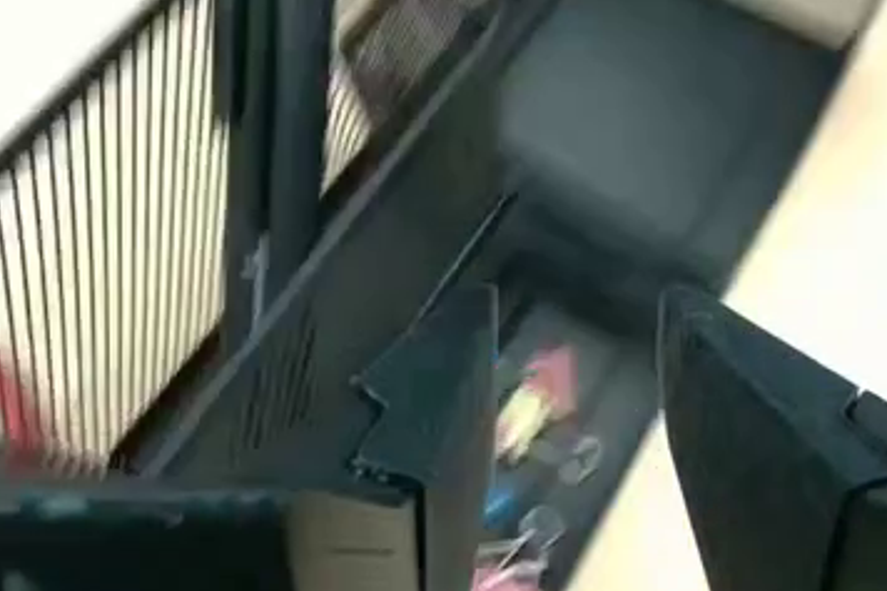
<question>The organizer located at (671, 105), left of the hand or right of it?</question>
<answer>I'm going with right.</answer>
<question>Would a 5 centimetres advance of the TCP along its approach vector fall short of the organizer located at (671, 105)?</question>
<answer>yes</answer>
